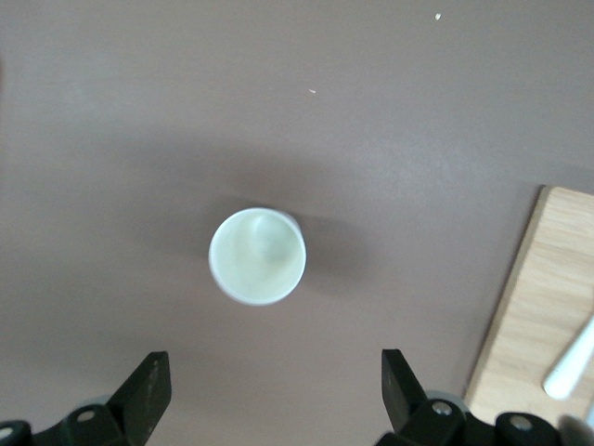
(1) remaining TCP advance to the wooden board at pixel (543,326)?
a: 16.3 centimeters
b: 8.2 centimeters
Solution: a
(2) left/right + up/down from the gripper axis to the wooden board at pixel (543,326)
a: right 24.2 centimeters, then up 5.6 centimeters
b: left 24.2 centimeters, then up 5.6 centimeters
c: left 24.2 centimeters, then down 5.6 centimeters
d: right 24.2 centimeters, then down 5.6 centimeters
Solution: d
